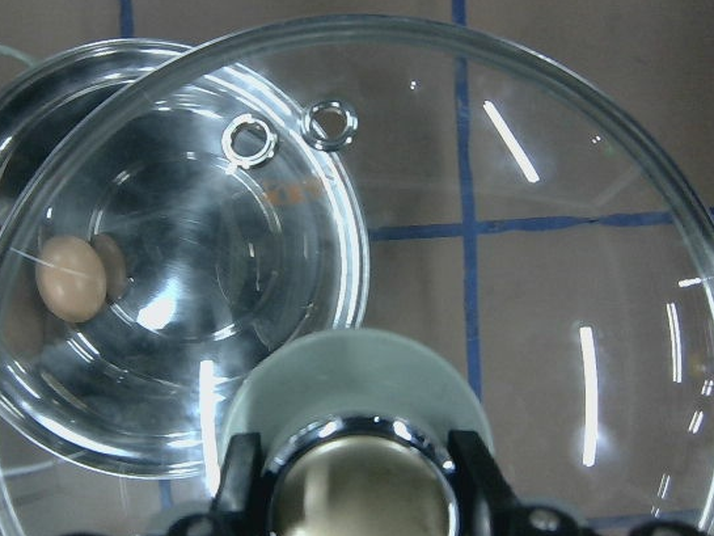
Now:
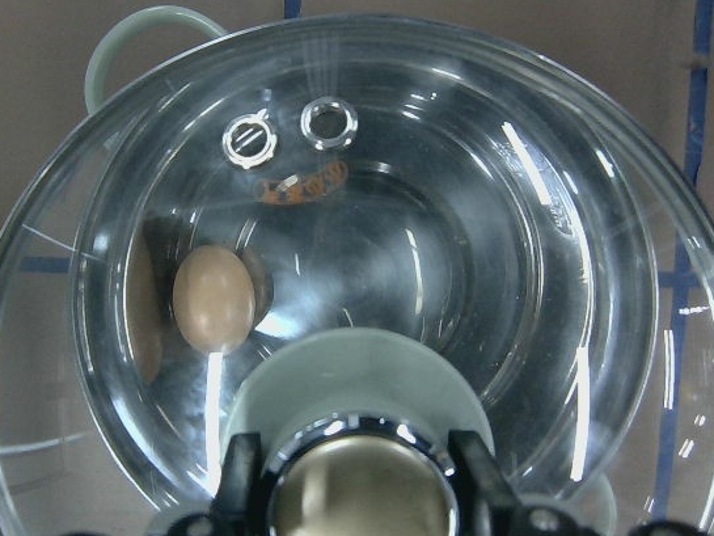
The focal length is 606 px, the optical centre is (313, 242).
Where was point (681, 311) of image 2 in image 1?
[469, 253]
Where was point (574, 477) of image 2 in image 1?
hidden
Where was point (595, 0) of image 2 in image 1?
[370, 6]
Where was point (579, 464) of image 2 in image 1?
hidden
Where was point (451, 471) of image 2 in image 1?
moved
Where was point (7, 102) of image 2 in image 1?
out of view
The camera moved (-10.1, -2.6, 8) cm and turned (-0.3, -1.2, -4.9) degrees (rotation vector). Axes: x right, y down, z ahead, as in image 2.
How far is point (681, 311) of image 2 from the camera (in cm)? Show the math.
Match in image 1: (469, 253)
Lens distortion: small
Without the rotation = (469, 253) rotated by (0.3, 1.2, 4.9) degrees = (481, 264)
Parallax in x = 481 − 681 = -200 px
Pixels from centre = 481 − 313 = 168 px
Depth = (focal length × move right − pixels from centre × move ahead) / parallax = (606 × (-10.1) − 168 × 8) / (-200) = (-6120.6 − 1344) / (-200) = -7464.6 / (-200) = 37.3 cm
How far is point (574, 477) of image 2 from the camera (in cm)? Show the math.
Match in image 1: hidden, so can't triangulate
Estimated depth ≈ 24.8 cm
